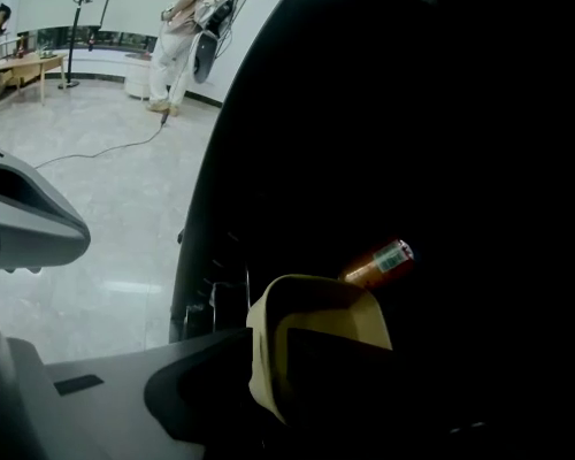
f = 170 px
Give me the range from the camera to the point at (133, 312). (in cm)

About 46.5 centimeters.

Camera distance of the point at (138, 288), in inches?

Roughly 20.5 inches.

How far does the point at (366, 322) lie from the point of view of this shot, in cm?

The point at (366, 322) sits about 16.5 centimeters away.

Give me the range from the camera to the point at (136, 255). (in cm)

Depth: 57.7 centimeters.

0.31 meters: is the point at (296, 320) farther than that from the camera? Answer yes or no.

no

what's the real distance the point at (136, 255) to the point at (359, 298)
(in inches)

I'd say 32.3 inches.

